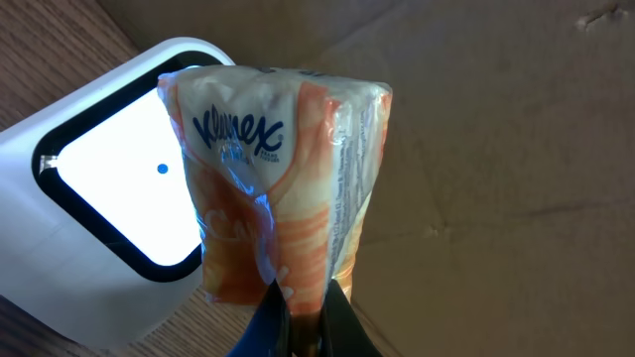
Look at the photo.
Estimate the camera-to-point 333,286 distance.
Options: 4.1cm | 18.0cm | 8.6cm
8.6cm
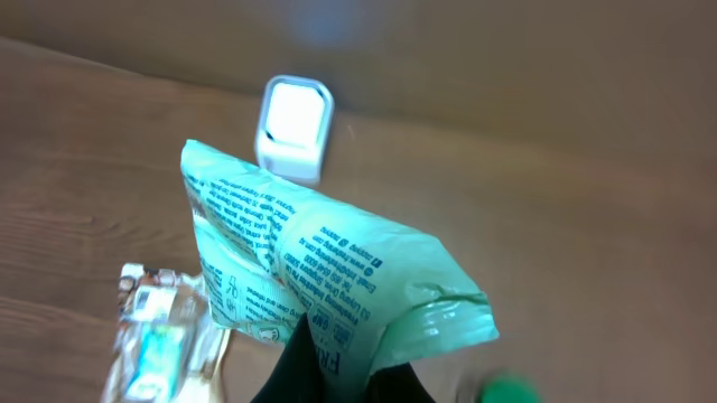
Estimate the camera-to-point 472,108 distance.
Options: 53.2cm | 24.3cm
53.2cm
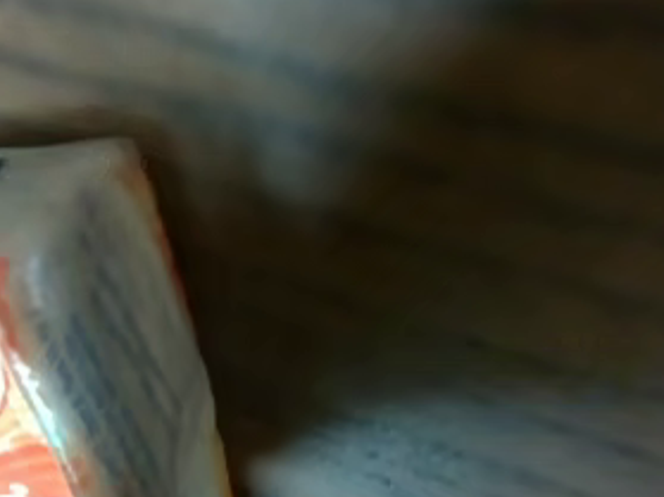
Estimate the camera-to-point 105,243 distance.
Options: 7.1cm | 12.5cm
7.1cm
